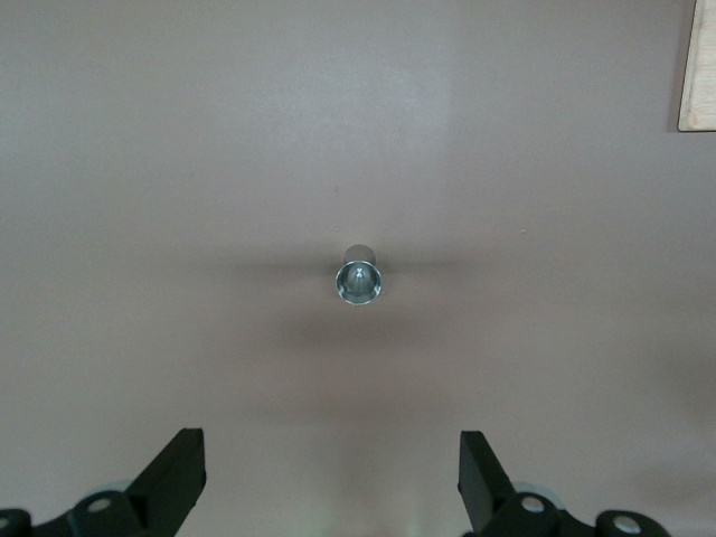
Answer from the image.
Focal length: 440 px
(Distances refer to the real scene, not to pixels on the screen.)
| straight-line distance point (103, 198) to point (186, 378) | 26.1 centimetres |
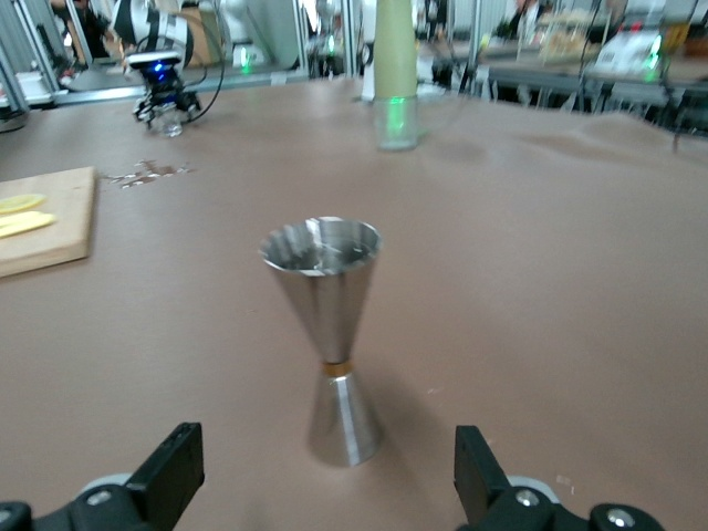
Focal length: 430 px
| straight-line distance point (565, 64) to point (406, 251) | 165.1 centimetres |
